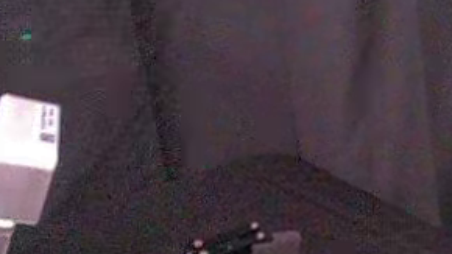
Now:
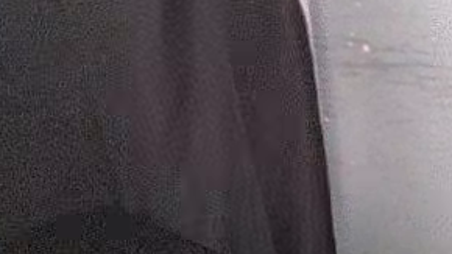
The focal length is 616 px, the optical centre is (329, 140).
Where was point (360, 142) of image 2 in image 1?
out of view
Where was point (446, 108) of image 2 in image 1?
out of view
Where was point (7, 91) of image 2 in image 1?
[211, 37]
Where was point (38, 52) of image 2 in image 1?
[242, 1]
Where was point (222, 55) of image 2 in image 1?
[411, 14]
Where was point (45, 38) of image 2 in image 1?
out of view
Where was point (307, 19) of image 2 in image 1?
out of view
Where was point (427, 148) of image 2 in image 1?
out of view
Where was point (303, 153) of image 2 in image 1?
out of view
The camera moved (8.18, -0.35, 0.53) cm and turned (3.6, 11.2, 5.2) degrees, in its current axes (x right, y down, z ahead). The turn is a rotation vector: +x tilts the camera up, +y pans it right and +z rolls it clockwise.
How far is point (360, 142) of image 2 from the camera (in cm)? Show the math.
In image 1: out of view, so can't triangulate
Estimated depth ≈ 89.6 cm
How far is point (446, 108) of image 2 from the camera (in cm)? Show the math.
In image 1: out of view, so can't triangulate
Estimated depth ≈ 78.2 cm
